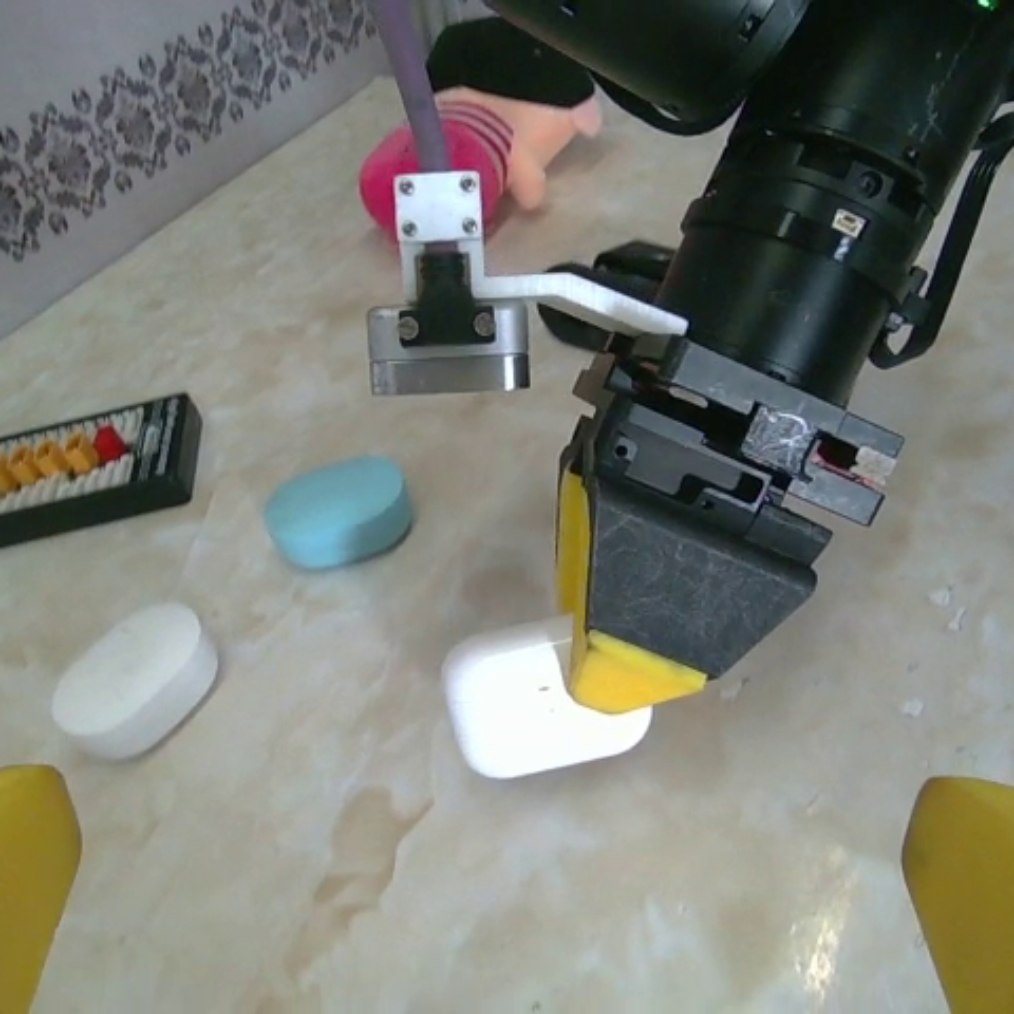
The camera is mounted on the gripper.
Measure the white oval case seen at <134, 677> to the light-blue case seen at <339, 512>, straight line.
Options: 5.6 in | 3.8 in
Answer:
3.8 in
Of the charging case seen at <529, 715> and the light-blue case seen at <339, 512>, which one is farther from the camera?
Options: the charging case | the light-blue case
Answer:
the light-blue case
Any idea how wide the white oval case seen at <134, 677> is?
Options: 2.2 in | 4.8 in
Answer:
2.2 in
